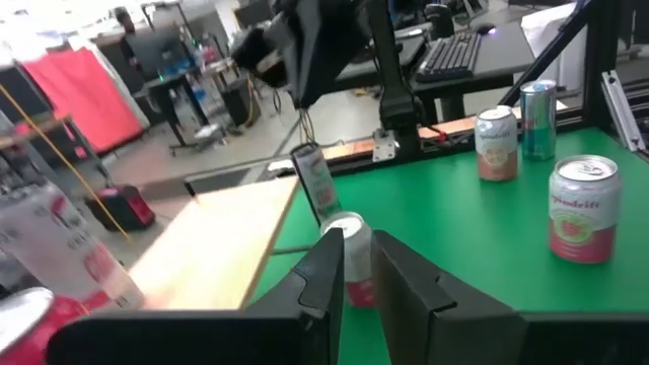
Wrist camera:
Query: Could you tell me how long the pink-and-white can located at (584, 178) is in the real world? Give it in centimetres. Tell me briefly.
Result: Around 12.8cm, longest side.
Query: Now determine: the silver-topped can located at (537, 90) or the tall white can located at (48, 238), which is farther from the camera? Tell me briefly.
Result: the silver-topped can
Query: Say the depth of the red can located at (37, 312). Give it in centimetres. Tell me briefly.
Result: Depth: 18.2cm.
